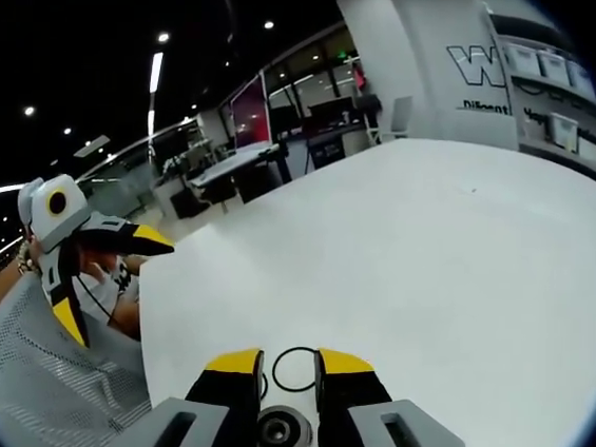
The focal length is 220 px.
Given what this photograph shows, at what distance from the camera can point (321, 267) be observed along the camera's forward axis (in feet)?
0.902

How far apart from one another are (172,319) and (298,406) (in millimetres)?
208

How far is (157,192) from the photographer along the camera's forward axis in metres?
3.247

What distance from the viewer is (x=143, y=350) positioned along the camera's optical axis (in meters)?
0.198

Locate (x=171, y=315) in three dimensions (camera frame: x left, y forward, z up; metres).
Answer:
(0.174, 0.252, -0.125)

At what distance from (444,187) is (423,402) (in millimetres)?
417

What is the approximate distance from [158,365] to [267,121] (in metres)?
0.621

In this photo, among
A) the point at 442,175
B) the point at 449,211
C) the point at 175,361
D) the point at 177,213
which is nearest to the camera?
the point at 175,361

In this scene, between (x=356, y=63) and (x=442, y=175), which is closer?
(x=442, y=175)

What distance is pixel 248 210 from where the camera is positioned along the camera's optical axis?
545 millimetres

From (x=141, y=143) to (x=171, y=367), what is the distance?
5311 mm

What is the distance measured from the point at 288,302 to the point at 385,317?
106 mm

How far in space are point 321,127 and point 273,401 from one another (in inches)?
100.89

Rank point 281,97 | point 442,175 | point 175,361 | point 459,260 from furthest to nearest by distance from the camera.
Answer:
point 281,97 > point 442,175 > point 459,260 > point 175,361

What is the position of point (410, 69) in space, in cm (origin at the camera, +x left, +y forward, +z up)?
(-113.9, 163.2, 157.3)

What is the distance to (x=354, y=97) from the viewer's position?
7.361 feet

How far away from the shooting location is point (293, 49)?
3055 mm

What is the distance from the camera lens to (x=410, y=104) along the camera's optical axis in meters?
1.783

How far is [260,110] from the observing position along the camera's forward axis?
611 millimetres

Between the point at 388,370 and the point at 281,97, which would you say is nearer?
the point at 388,370

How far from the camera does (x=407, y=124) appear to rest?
1899 millimetres

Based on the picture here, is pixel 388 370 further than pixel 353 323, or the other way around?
pixel 353 323

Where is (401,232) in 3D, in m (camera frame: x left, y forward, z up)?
(-0.147, 0.294, -0.011)
